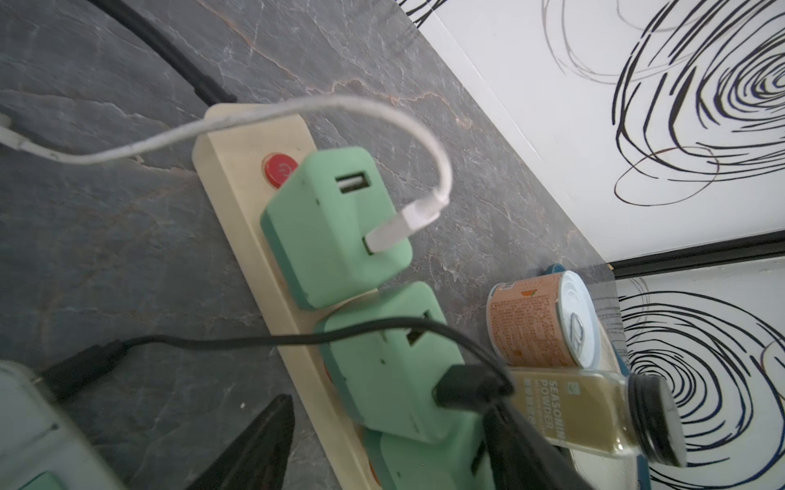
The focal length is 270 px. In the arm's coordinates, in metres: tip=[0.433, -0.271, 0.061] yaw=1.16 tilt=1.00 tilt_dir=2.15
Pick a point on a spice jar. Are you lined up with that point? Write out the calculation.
Spice jar: at (598, 412)
Going straight down, the gripper lands at: (390, 402)
Gap right in the picture ≈ 0.142 m
Gap up in the picture ≈ -0.018 m
Picture right, in the arm's axes = (cos(yaw), sin(yaw)) = (cos(1.16), sin(1.16)) = (0.399, 0.917)
Picture up, in the arm's axes = (-sin(yaw), cos(yaw)) = (-0.917, 0.399)
Move = gap right · picture right + gap up · picture up = 0.142 · (0.399, 0.917) + (-0.018) · (-0.917, 0.399) = (0.073, 0.123) m
Goal = tip + move = (0.433, -0.271) + (0.073, 0.123) = (0.506, -0.148) m
Length of the move = √(0.073² + 0.123²) = 0.143 m
Lined up (within 0.02 m)? 0.143 ≥ 0.02, so no
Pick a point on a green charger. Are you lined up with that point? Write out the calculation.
Green charger: at (331, 203)
Going straight down, the gripper lands at: (390, 402)
Gap right in the picture ≈ -0.034 m
Gap up in the picture ≈ 0.055 m
Picture right, in the arm's axes = (cos(yaw), sin(yaw)) = (cos(1.16), sin(1.16)) = (0.399, 0.917)
Picture up, in the arm's axes = (-sin(yaw), cos(yaw)) = (-0.917, 0.399)
Move = gap right · picture right + gap up · picture up = -0.034 · (0.399, 0.917) + 0.055 · (-0.917, 0.399) = (-0.064, -0.009) m
Goal = tip + move = (0.433, -0.271) + (-0.064, -0.009) = (0.369, -0.280) m
Length of the move = √((-0.064)² + (-0.009)²) = 0.065 m
Lined up (within 0.02 m)? 0.065 ≥ 0.02, so no
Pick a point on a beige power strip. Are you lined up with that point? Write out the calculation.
Beige power strip: at (230, 152)
Going straight down, the gripper lands at: (390, 402)
Gap right in the picture ≈ -0.056 m
Gap up in the picture ≈ 0.087 m
Picture right, in the arm's axes = (cos(yaw), sin(yaw)) = (cos(1.16), sin(1.16)) = (0.399, 0.917)
Picture up, in the arm's axes = (-sin(yaw), cos(yaw)) = (-0.917, 0.399)
Move = gap right · picture right + gap up · picture up = -0.056 · (0.399, 0.917) + 0.087 · (-0.917, 0.399) = (-0.102, -0.017) m
Goal = tip + move = (0.433, -0.271) + (-0.102, -0.017) = (0.331, -0.288) m
Length of the move = √((-0.102)² + (-0.017)²) = 0.103 m
Lined up (within 0.02 m)? 0.103 ≥ 0.02, so no
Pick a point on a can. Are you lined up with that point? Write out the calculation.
Can: at (541, 315)
Going straight down, the gripper lands at: (390, 402)
Gap right in the picture ≈ 0.158 m
Gap up in the picture ≈ 0.037 m
Picture right, in the arm's axes = (cos(yaw), sin(yaw)) = (cos(1.16), sin(1.16)) = (0.399, 0.917)
Picture up, in the arm's axes = (-sin(yaw), cos(yaw)) = (-0.917, 0.399)
Move = gap right · picture right + gap up · picture up = 0.158 · (0.399, 0.917) + 0.037 · (-0.917, 0.399) = (0.029, 0.160) m
Goal = tip + move = (0.433, -0.271) + (0.029, 0.160) = (0.462, -0.111) m
Length of the move = √(0.029² + 0.160²) = 0.163 m
Lined up (within 0.02 m)? 0.163 ≥ 0.02, so no
